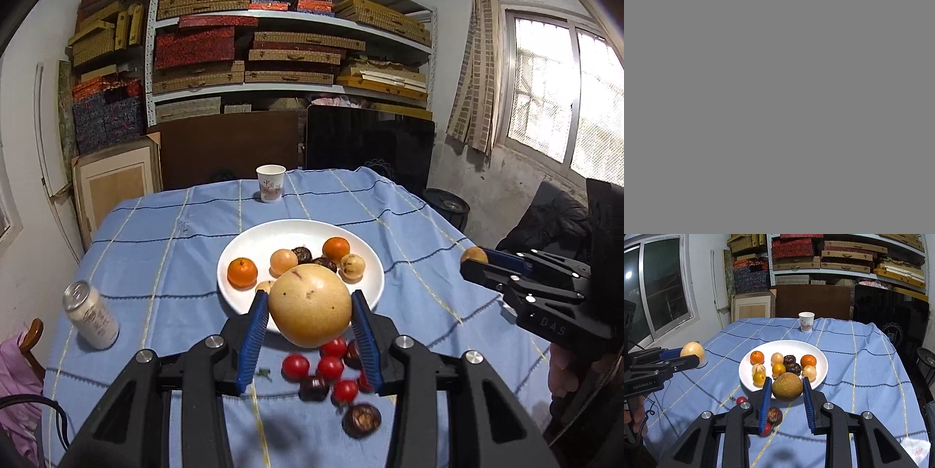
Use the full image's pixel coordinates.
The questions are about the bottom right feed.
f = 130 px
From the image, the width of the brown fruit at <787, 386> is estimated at 3 cm.
